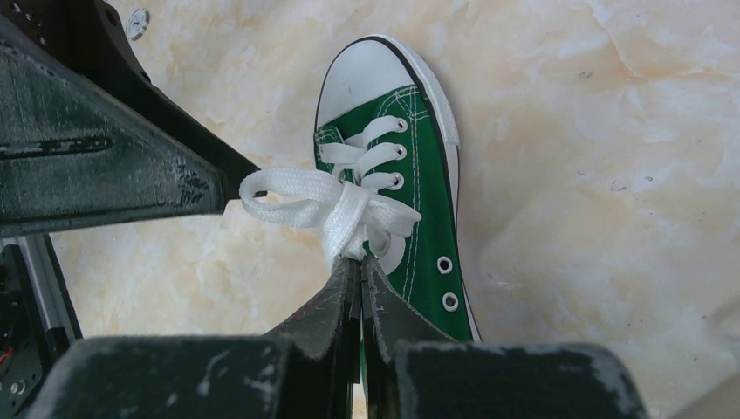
Question: How far is the spot at pixel column 297, row 217 beyond the spot at pixel column 211, row 181 as seen from the camera? Use inches.
Answer: 1.6 inches.

Question: Please tell me the depth of the spot at pixel column 573, row 162 as seen from the camera. Use inches.
Answer: 7.9 inches.

Question: For this image, is the camera closer to the spot at pixel column 350, row 191 or not, when compared with the spot at pixel column 284, row 31?
Answer: Yes.

Question: In this image, which is closer: the spot at pixel column 222, row 122 or the spot at pixel column 127, row 82?
Answer: The spot at pixel column 127, row 82.

Question: How far are the spot at pixel column 573, row 162 and the spot at pixel column 211, row 181 from each other? Use inches.
Answer: 7.1 inches.

Question: Could you work out the distance between the spot at pixel column 350, row 191 and the spot at pixel column 284, row 31? Use inches.
Answer: 9.2 inches.

Question: How far is the spot at pixel column 222, row 122 from the spot at pixel column 127, row 82? Use inches.
Answer: 6.8 inches.

